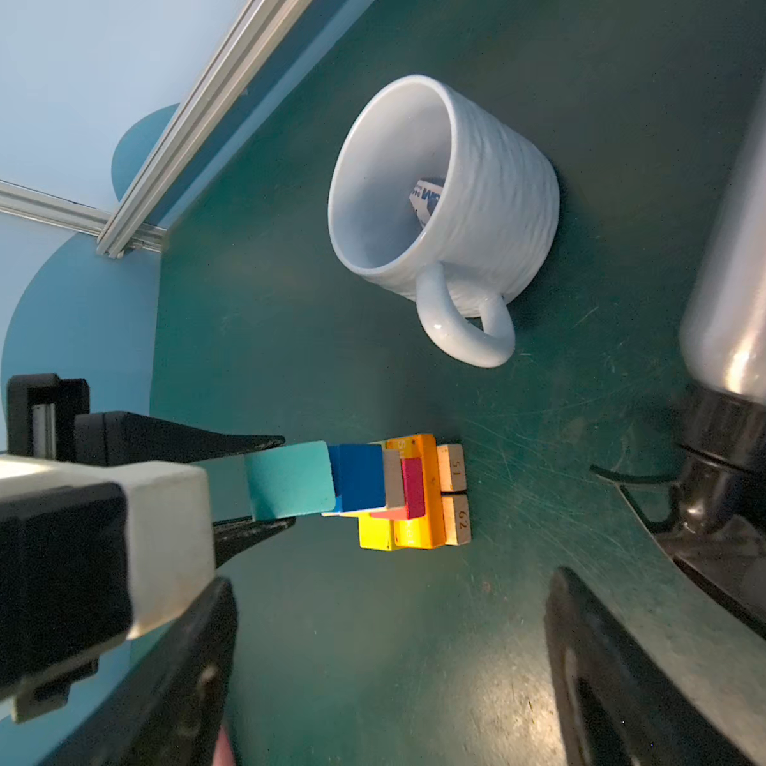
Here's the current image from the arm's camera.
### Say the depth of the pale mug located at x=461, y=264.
20.2 cm

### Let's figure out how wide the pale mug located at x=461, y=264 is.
12.2 cm

